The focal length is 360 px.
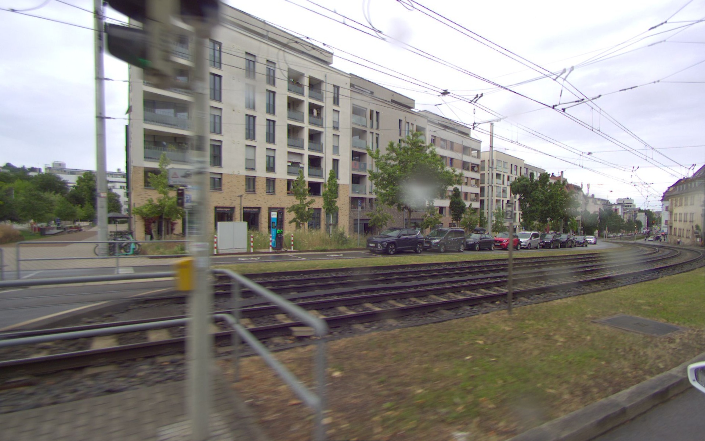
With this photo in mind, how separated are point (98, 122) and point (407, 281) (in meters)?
16.0

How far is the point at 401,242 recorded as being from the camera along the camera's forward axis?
22.9 m

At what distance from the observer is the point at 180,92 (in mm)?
2238

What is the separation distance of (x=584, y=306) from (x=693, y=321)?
139 cm

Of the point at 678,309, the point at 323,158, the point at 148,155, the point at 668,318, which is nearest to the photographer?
the point at 668,318

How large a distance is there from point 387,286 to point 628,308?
486 cm

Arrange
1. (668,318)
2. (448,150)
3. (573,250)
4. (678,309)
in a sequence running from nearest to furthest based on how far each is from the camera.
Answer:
(668,318) → (678,309) → (573,250) → (448,150)

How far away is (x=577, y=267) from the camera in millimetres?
13950

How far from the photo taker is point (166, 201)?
21957 mm

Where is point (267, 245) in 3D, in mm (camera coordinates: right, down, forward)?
(-5346, 1317, 22165)

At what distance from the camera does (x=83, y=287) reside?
27.4ft

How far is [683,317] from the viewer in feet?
18.6

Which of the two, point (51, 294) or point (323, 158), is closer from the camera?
point (51, 294)

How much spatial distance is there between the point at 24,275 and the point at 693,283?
720 inches

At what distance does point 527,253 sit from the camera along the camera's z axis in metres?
20.5

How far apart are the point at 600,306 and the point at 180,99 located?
7221 mm

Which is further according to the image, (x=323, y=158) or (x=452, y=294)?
(x=323, y=158)

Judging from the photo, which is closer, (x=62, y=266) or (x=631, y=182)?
(x=62, y=266)

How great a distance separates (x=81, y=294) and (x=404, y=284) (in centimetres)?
732

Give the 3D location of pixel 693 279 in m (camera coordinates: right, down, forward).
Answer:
(10.04, 1.59, 10.72)

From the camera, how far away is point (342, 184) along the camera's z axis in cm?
4567

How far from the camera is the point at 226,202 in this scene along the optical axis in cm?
3415

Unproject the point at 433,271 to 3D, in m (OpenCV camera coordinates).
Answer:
(2.51, 1.49, 11.53)
